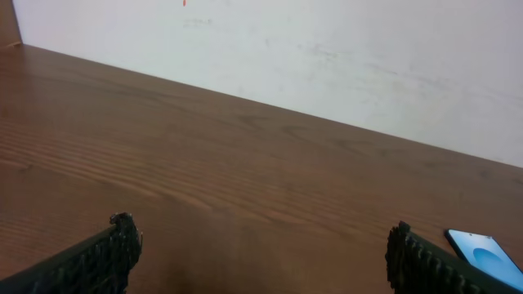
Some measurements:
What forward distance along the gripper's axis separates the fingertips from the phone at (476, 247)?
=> I'd say 19.0 cm.
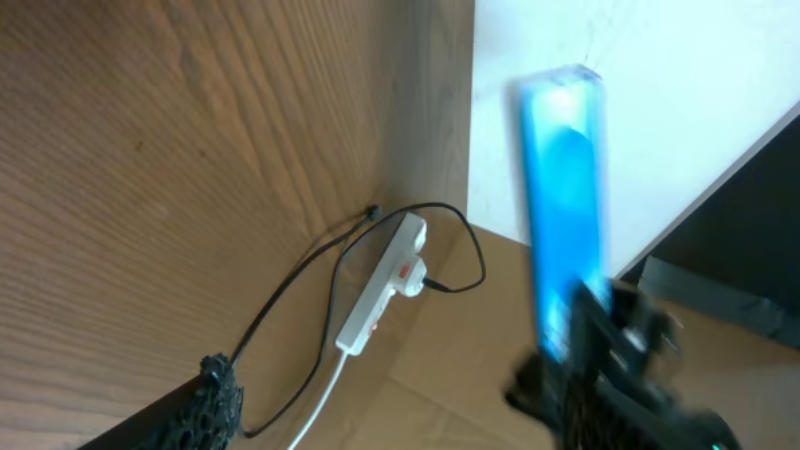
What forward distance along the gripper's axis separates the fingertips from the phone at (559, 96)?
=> I'd say 16.3 cm.
